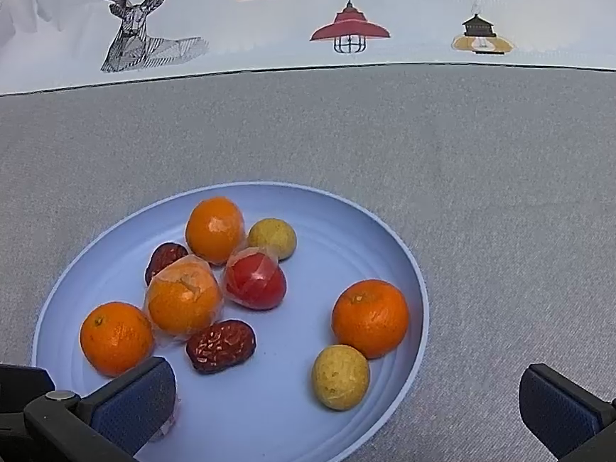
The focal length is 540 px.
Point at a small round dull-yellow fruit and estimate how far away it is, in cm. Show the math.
Pixel: (338, 368)
Edge pixels: (340, 345), (340, 410)
Span in the image = 410 - 345 = 65 px
True span ≈ 2.8 cm
Distance from the camera = focal length * true span / span in the image = 540 * 2.8 / 65 = 23.3 cm
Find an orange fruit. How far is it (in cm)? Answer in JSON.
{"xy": [117, 340], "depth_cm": 23.2}
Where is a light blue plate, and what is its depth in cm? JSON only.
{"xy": [251, 433], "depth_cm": 22.3}
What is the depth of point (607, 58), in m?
0.494
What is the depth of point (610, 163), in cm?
36.4
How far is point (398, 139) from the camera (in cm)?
39.4
